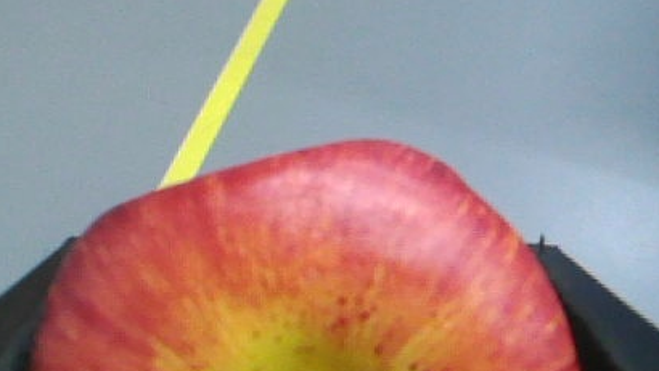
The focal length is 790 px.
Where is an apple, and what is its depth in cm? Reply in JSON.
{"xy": [315, 326], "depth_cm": 9.1}
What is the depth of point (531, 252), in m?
0.102
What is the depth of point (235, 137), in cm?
149.4
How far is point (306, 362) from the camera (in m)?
0.091
